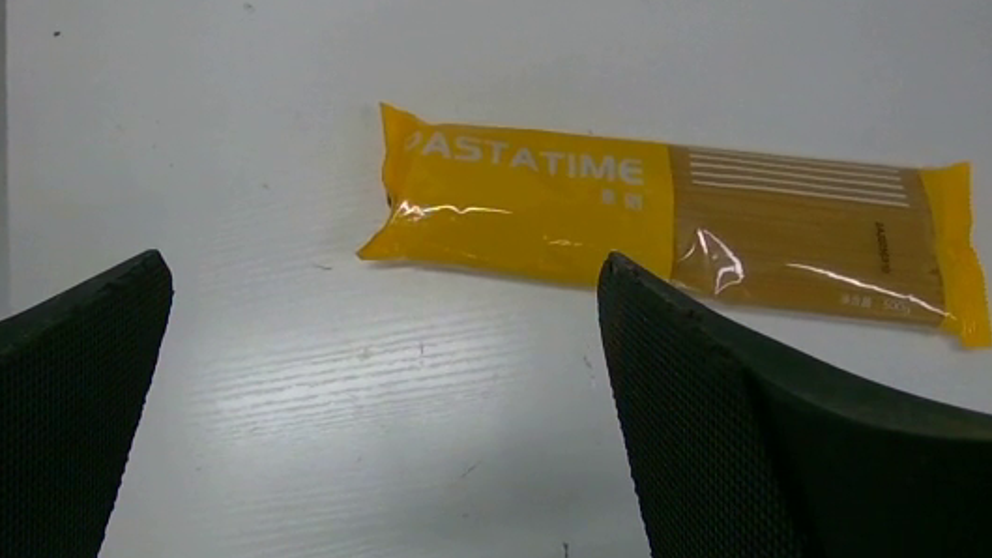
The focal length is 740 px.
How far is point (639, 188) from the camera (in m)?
0.369
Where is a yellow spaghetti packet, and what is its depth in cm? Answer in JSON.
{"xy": [747, 229], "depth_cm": 36.3}
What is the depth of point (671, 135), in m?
0.406
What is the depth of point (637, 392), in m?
0.125
